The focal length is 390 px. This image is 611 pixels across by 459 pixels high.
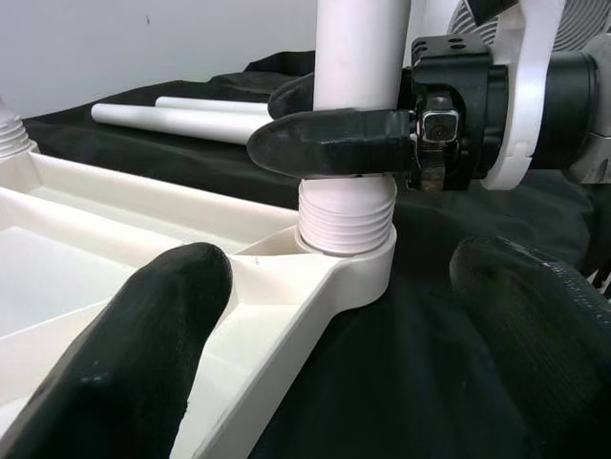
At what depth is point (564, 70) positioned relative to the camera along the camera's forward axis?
5.29 inches

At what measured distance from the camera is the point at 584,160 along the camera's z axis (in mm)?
141

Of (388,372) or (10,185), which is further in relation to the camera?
(10,185)

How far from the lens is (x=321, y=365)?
19.5 cm

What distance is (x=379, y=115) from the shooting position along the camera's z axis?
143mm

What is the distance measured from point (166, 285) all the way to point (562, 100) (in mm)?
140

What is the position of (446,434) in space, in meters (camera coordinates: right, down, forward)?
(0.059, 0.089, 0.165)

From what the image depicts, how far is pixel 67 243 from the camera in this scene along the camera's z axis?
0.266 m

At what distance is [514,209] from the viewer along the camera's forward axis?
1.054 ft

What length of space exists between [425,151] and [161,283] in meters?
0.106

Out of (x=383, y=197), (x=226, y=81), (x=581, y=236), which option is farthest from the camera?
(x=226, y=81)

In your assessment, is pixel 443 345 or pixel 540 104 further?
pixel 443 345

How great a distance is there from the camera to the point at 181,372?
0.070m

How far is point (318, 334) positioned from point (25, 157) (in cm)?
30.3

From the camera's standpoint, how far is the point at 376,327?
21.4cm

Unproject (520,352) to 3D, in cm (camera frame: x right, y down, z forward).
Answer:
(4.0, 2.3, 7.2)

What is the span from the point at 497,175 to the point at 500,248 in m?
0.074

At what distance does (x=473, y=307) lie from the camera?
8.9 centimetres

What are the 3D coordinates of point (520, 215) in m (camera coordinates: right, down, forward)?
(0.172, -0.010, 0.314)

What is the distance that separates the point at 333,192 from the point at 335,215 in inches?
0.50

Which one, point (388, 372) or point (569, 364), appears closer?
point (569, 364)

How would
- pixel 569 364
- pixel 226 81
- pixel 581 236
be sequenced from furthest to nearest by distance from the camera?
pixel 226 81
pixel 581 236
pixel 569 364

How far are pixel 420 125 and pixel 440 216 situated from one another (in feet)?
0.587
